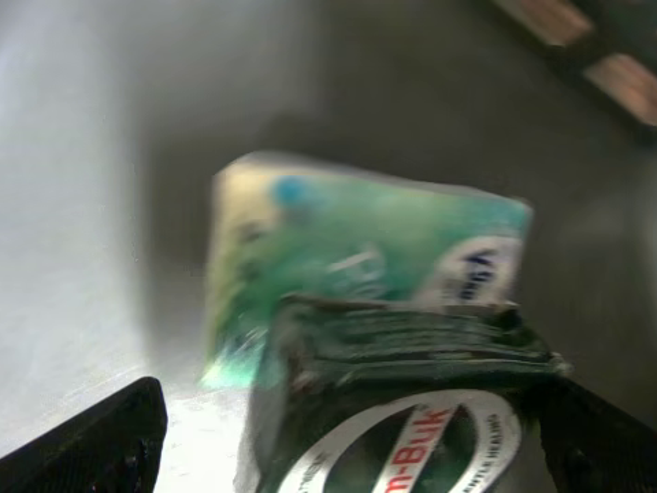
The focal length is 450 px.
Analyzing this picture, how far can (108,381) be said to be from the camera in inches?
4.98

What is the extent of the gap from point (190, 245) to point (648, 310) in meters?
0.142

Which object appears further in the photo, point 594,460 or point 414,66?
point 414,66

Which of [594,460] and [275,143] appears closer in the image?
[594,460]

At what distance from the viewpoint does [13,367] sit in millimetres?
124

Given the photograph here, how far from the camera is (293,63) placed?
12.2 centimetres

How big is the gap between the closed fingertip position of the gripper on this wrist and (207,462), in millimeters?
60

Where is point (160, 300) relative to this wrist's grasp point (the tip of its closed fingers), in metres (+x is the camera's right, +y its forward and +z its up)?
(-0.050, 0.030, 0.019)

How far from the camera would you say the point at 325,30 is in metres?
0.122

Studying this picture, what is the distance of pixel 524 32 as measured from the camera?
0.114 m

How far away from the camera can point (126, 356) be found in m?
0.126

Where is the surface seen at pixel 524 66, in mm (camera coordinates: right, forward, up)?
(56, 123, 51)

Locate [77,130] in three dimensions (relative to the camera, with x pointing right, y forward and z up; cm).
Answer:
(-6.6, 11.9, 3.0)

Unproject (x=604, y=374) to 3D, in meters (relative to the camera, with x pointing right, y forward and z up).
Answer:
(0.087, 0.136, -0.041)

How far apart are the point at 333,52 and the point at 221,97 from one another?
33 mm

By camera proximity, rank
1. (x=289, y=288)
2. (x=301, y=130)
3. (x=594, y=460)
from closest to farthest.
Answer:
(x=594, y=460) < (x=289, y=288) < (x=301, y=130)

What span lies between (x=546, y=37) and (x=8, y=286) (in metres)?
0.156

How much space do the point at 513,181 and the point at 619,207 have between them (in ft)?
0.114

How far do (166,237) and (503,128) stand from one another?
0.101 metres

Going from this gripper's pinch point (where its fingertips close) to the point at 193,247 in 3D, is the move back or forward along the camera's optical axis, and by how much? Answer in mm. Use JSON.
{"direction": "forward", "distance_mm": 30}

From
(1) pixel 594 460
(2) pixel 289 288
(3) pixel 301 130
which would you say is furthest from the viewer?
(3) pixel 301 130

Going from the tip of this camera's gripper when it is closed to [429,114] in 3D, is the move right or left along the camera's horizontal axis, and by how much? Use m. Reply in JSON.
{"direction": "right", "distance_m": 0.025}

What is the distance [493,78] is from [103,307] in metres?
0.127

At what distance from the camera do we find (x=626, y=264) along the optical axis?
13.4 centimetres

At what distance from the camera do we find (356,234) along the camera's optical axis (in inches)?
4.05

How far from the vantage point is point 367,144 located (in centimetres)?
12.6

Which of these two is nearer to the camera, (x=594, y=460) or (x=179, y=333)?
(x=594, y=460)
